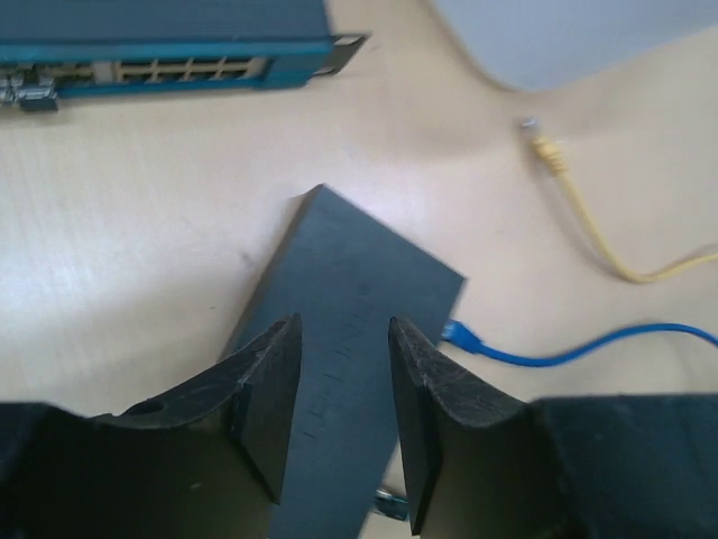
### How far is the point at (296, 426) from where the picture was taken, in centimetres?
That's 20.3cm.

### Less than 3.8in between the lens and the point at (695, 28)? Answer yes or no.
no

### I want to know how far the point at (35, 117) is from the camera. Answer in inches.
Roughly 7.3in.

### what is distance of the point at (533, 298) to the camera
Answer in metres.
Estimated at 0.299m.

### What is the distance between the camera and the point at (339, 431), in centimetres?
21.2cm or so.

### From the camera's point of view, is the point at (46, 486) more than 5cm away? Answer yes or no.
no

